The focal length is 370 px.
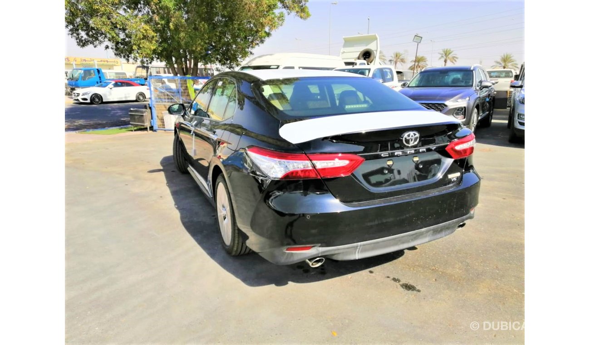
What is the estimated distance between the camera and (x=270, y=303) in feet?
8.84

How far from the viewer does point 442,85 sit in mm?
9492

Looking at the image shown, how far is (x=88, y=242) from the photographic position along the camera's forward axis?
371 cm

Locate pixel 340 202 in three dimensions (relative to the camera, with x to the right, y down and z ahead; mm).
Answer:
(290, 189, 2383)

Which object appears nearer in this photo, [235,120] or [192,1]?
[235,120]

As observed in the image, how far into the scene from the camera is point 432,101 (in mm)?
8250

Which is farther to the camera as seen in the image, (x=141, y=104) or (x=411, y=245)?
(x=141, y=104)

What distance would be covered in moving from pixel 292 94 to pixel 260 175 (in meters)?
0.92

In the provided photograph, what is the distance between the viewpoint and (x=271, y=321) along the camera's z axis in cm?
250

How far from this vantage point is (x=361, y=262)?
3.23 metres

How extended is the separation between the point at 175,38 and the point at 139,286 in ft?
28.3

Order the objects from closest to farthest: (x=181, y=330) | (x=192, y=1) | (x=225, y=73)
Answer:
(x=181, y=330)
(x=225, y=73)
(x=192, y=1)

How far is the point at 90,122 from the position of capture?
14.3 meters

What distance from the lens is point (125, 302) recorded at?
2.74 m

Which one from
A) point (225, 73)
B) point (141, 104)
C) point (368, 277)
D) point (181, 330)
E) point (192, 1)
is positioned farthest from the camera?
point (141, 104)

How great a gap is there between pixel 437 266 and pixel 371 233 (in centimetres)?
104

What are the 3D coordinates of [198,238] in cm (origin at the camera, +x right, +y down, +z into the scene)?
(-97, 65, 374)

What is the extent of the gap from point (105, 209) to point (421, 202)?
3.81m

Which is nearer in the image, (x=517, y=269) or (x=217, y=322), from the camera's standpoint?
(x=217, y=322)

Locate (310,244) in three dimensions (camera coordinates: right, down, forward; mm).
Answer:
(97, 460, 2395)

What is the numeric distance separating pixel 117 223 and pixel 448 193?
3424 mm

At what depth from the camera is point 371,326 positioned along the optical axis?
244 centimetres

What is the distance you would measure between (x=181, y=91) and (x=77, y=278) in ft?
28.4
